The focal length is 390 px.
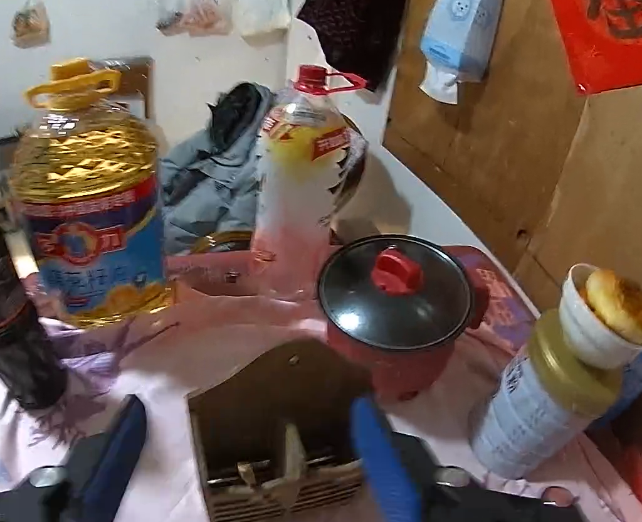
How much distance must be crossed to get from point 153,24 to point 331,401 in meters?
2.259

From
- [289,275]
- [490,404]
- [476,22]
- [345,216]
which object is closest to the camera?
[490,404]

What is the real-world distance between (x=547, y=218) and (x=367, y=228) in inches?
30.34

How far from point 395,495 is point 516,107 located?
2.627 feet

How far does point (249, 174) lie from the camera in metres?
0.944

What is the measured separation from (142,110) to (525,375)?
2351mm

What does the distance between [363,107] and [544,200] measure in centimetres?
82.0

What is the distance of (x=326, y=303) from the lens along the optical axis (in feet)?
1.295

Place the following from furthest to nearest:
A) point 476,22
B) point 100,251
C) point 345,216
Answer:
1. point 345,216
2. point 476,22
3. point 100,251

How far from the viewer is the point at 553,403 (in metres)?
0.309

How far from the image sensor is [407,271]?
373mm

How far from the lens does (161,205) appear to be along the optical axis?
0.393 meters

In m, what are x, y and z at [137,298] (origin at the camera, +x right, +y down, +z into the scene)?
(-0.208, 0.041, 0.402)

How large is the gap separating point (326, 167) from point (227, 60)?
80.81 inches

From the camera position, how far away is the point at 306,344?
0.805 feet

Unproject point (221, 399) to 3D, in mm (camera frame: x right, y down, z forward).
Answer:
(-66, 94, 244)

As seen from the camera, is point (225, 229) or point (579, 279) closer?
point (579, 279)

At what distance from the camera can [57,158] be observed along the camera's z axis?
287 millimetres

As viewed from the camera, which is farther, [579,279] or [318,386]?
[579,279]

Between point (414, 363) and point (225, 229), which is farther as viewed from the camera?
point (225, 229)

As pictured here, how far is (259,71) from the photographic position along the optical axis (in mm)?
2158

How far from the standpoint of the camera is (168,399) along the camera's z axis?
0.383 metres

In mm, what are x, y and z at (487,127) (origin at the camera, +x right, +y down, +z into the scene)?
(377, -298, 766)
